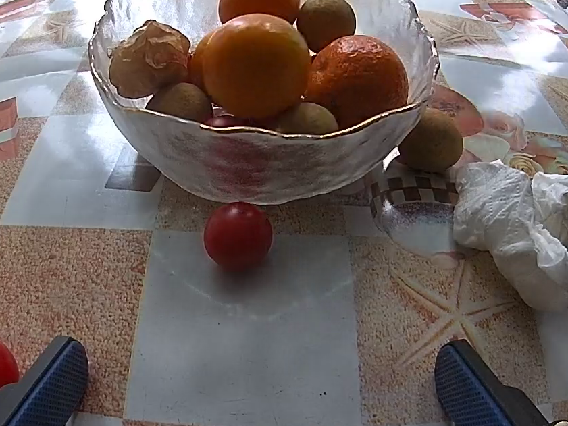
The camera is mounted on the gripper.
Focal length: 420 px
[request] Point to a brown fruit, then give the depth in centimetres. Answer in JSON.
[reply] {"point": [432, 139], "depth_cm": 14.3}
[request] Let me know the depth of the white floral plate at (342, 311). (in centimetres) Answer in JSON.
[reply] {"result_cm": null}
[request] Point to a red tomato, then give the depth in centimetres. Answer in JSON.
[reply] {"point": [238, 234], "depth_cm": 11.9}
[request] Find the crumpled white tissue. Give the pixel, then the depth in centimetres. Answer in JSON.
[reply] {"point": [522, 229], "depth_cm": 10.8}
